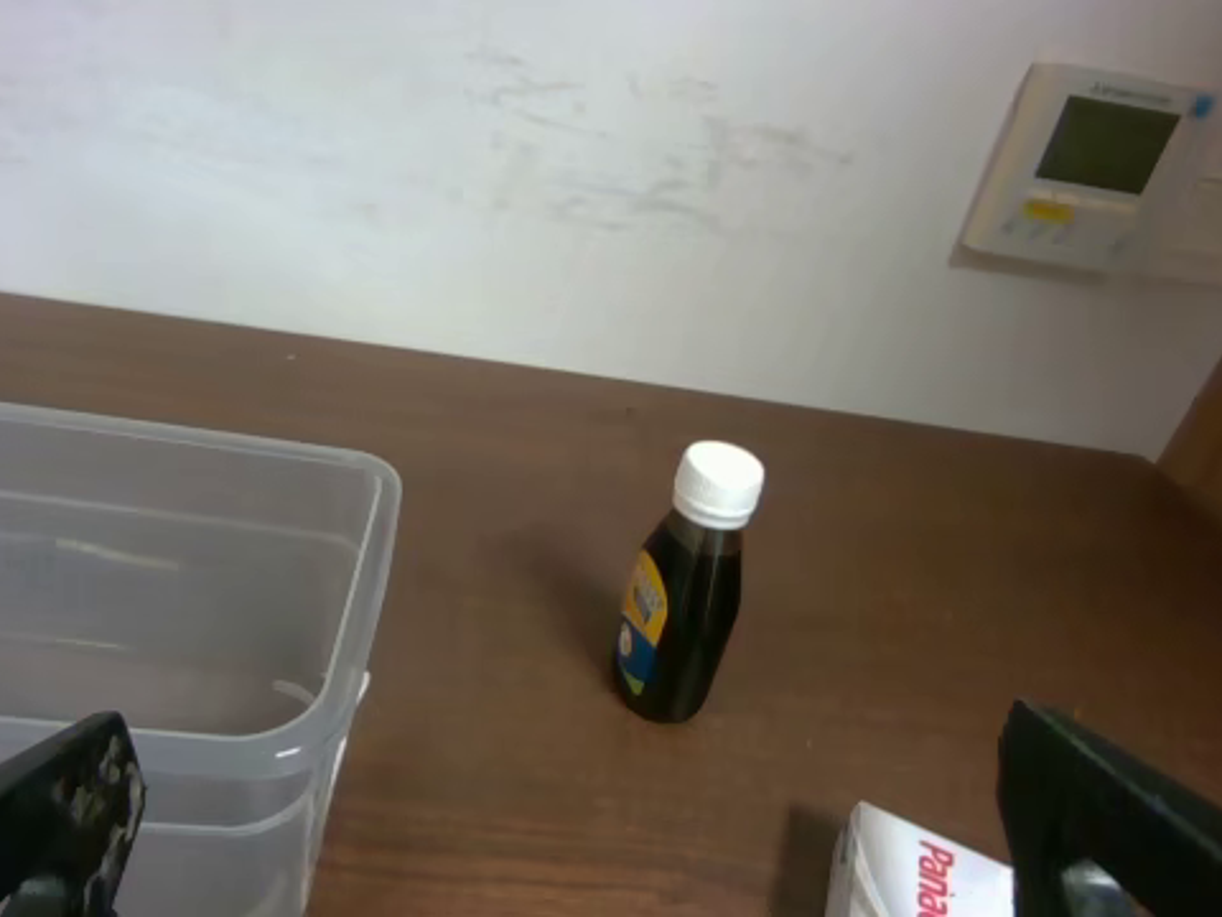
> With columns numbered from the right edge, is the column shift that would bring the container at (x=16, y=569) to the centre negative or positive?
Negative
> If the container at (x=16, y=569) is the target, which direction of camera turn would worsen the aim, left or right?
Right
